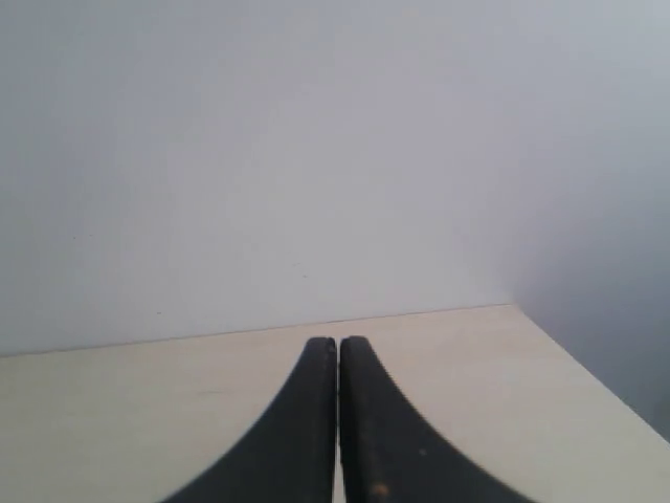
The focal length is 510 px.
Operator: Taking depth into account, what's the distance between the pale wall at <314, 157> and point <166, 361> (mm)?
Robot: 315 millimetres.
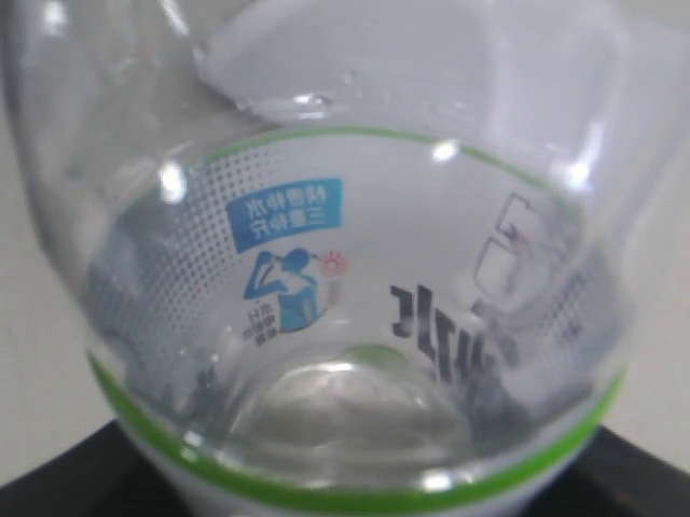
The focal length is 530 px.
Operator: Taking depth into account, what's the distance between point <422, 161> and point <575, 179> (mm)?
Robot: 77 millimetres.
